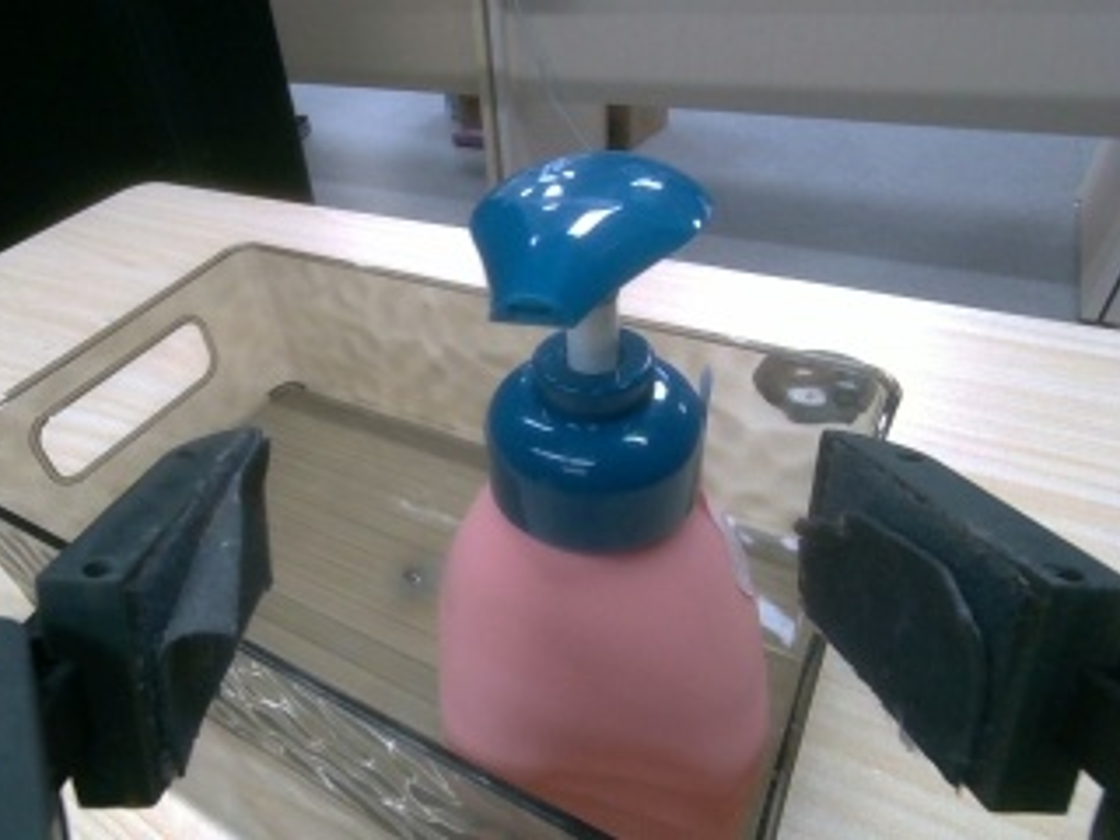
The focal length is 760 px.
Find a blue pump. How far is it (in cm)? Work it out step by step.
Location: (596, 414)
Edge pixels: (580, 551), (593, 156)
Apparent size = √((593 - 580)² + (551 - 156)²) = 395 px
True size ≈ 6.2 cm
Depth = focal length × true size / apparent size = 760 × 6.2 / 395 = 11.9 cm
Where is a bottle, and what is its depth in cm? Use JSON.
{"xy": [603, 656], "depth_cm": 13.0}
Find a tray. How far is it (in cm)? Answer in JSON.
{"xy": [344, 355], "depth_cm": 33.7}
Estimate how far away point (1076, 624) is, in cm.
6.4
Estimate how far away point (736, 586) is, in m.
0.141
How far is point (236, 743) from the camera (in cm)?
23.5
